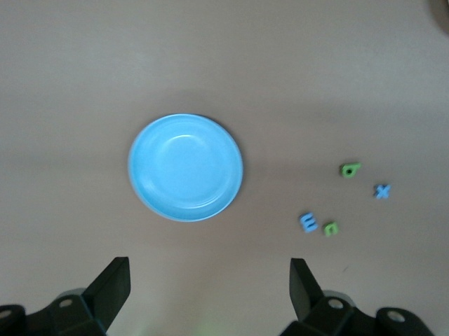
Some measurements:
From where the picture was taken, the blue plate located at column 186, row 166 is about 0.499 m away.
For the blue plate located at column 186, row 166, the width is 0.201 m.
